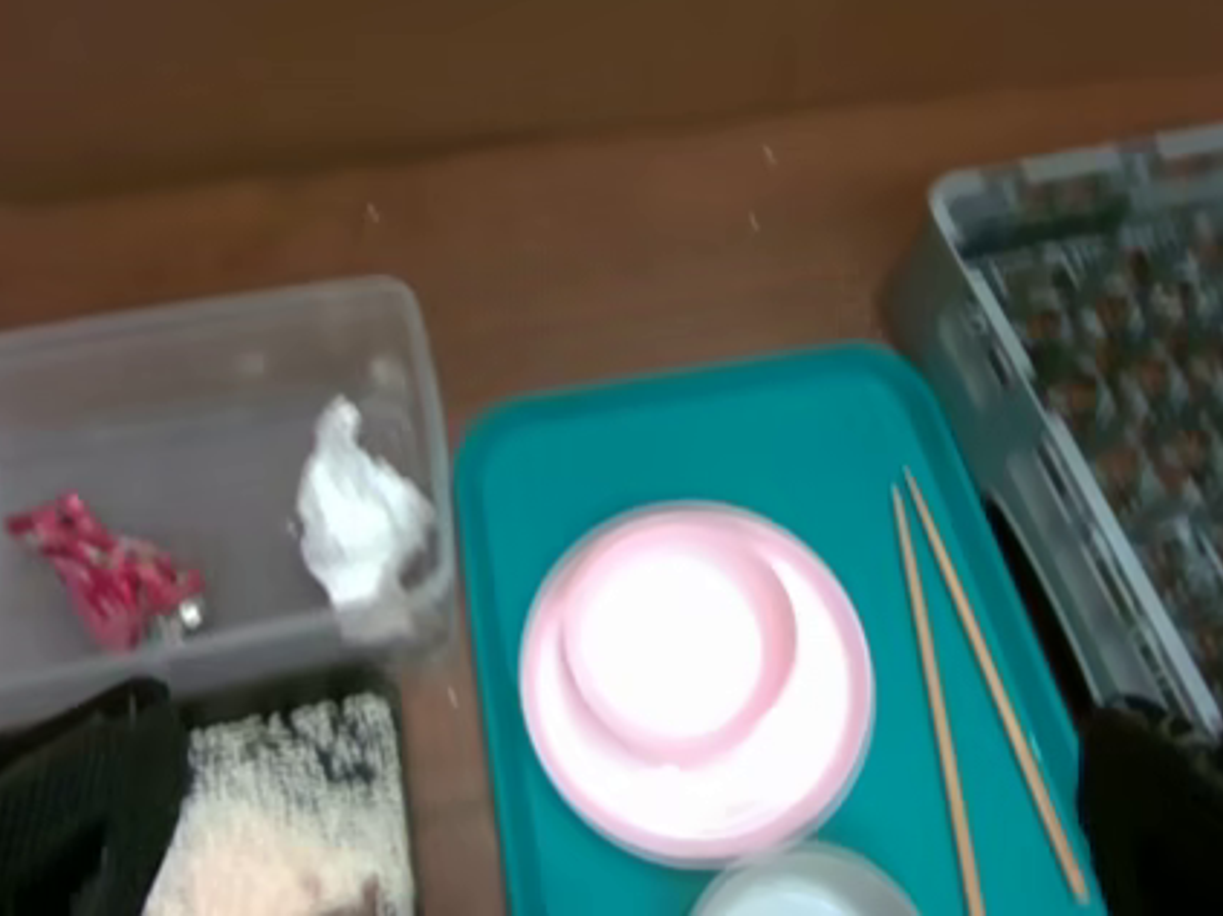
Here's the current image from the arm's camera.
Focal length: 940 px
From the viewpoint of this photo, the small pale pink round bowl at column 675, row 611 is 0.52 metres away.
The real-world width of the small pale pink round bowl at column 675, row 611 is close to 0.12 metres.
